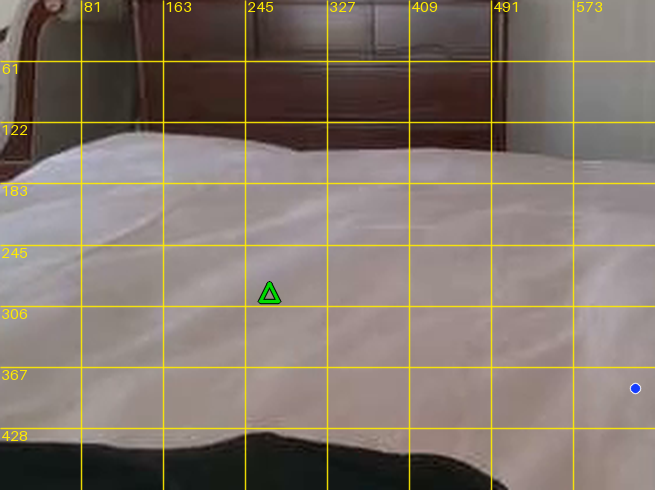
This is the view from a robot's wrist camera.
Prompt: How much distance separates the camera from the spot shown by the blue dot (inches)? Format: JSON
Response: {"result_in": 18.1}

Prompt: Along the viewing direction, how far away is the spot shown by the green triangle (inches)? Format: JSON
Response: {"result_in": 25.6}

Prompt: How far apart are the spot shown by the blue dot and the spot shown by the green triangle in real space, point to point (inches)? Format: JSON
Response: {"result_in": 11.0}

